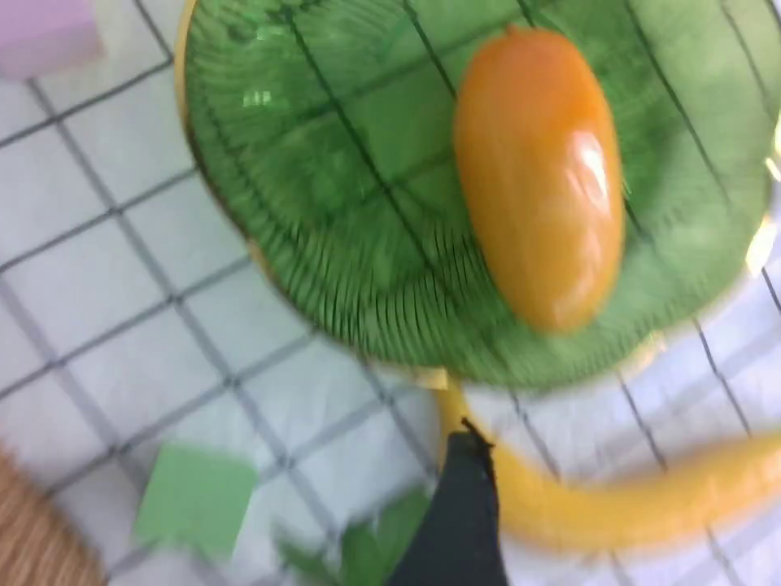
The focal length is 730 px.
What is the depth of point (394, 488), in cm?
30.4
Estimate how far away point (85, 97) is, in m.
0.266
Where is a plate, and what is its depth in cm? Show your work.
Pixel: (320, 80)
Edges: (215, 196), (770, 196)
Apparent size = 770 - 215 = 555 px
Real size ≈ 21.8 cm
Depth = focal length · real size / apparent size = 730 · 21.8 / 555 = 28.7 cm
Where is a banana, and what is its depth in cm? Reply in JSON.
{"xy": [652, 511], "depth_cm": 31.5}
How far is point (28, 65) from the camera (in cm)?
25.2
